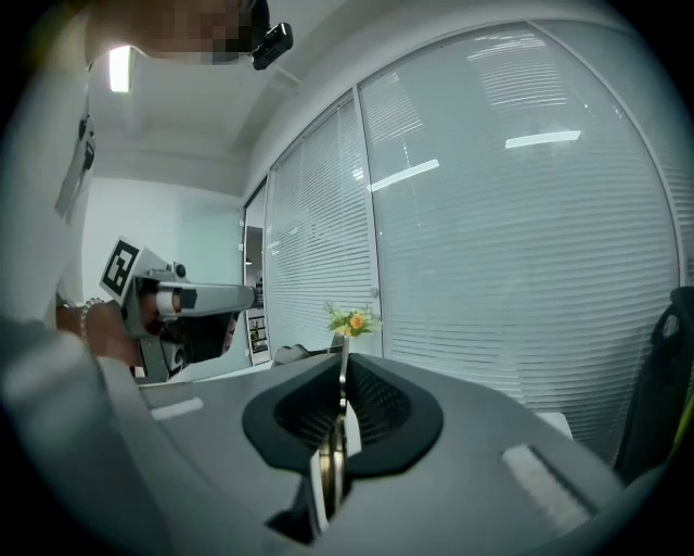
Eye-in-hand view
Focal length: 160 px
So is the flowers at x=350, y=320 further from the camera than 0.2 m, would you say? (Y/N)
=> Y
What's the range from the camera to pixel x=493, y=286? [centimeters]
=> 36 cm
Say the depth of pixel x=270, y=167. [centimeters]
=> 140 cm
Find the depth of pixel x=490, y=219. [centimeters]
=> 36 cm
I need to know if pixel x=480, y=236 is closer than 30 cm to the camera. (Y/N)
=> N
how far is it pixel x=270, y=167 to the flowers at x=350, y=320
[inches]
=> 68 in
